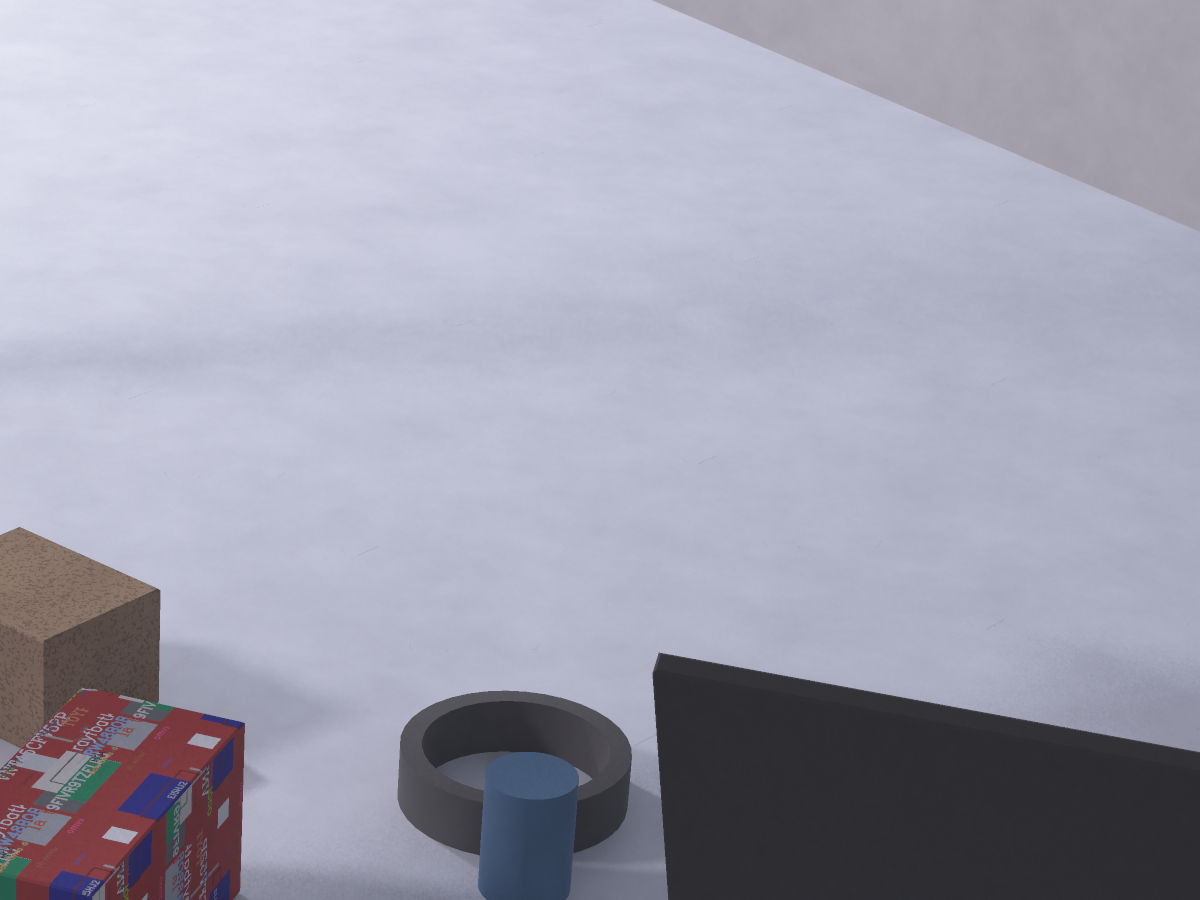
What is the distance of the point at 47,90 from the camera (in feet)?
6.794

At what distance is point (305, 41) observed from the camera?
220.6 centimetres

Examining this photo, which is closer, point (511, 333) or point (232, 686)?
point (232, 686)

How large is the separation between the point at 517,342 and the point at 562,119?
0.387 m

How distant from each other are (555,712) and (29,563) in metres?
0.229

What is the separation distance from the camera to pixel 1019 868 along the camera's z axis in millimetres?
1008

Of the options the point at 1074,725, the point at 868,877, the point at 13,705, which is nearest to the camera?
the point at 868,877

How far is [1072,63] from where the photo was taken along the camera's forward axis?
3.583m

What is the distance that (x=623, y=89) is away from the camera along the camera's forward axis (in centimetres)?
215.9

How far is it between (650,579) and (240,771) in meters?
0.339

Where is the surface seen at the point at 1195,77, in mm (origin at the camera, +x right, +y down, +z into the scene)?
(652, -408, 3502)

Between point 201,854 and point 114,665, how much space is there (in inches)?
6.57

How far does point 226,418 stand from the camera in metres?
1.620

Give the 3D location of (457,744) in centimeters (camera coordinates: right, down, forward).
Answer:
(-5.9, 12.2, 132.1)

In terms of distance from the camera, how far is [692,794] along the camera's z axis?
40.32 inches

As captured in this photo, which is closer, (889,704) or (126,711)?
(889,704)

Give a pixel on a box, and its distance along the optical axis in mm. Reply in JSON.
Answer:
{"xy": [69, 632], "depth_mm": 1287}

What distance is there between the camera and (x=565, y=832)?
1.215 m
